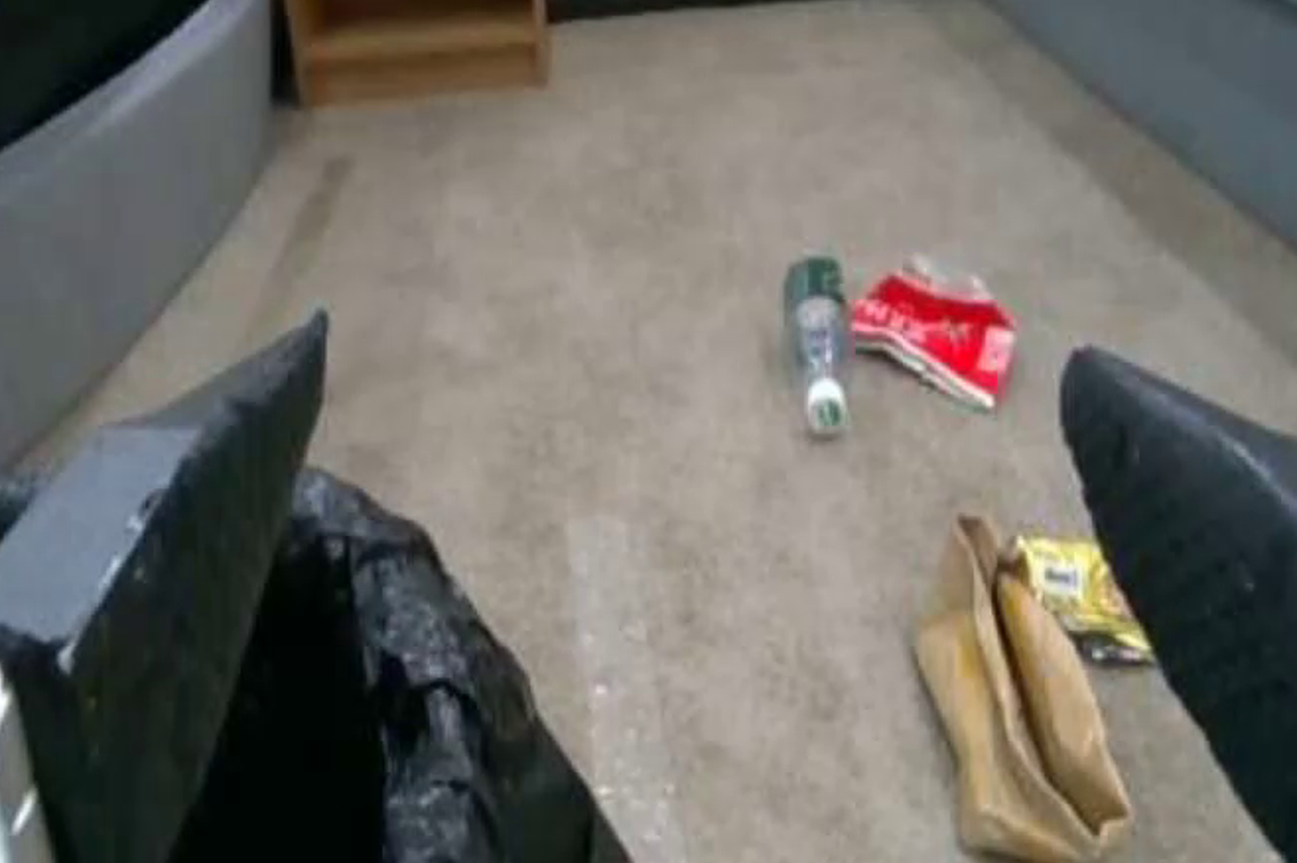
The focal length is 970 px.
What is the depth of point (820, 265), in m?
0.90
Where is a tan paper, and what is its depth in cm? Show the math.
Pixel: (1043, 789)
Opposite edges: (940, 718), (1085, 674)
Size in pixels = √((1085 - 940)² + (718 - 674)²) = 152 px
Physical size ≈ 8.5 cm
Depth = focal length · physical size / size in pixels = 970 · 8.5 / 152 = 54.2 cm
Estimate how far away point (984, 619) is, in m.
0.58
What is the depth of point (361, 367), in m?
0.94
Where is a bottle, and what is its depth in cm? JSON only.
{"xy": [813, 286], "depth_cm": 88.3}
